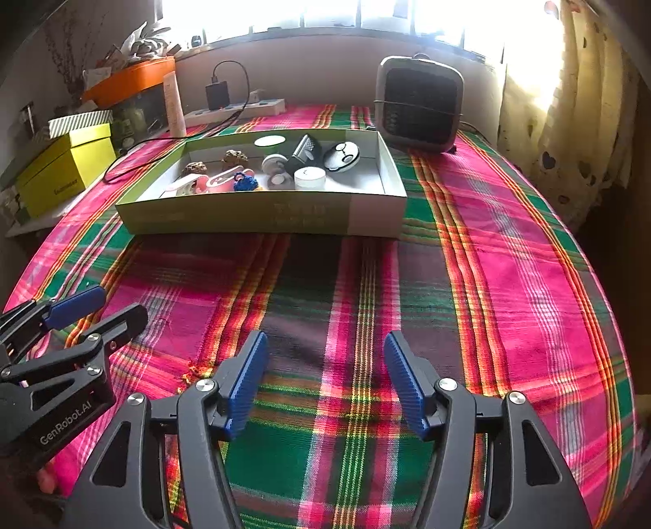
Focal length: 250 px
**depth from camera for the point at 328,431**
Looking through the camera, the point at 328,431 is about 9.4 centimeters away.

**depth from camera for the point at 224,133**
Looking through the camera, the point at 224,133 is about 36.0 centimeters away.

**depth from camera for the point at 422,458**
Looking through the camera, the point at 422,458 is about 8.2 centimeters away.

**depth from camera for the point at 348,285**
Looking through the camera, the point at 348,285 is about 14.8 centimeters away.

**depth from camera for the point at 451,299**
Looking through the camera, the point at 451,299 is about 14.0 centimeters away.

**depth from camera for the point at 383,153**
Looking through the camera, the point at 383,153 is about 21.9 centimeters away.

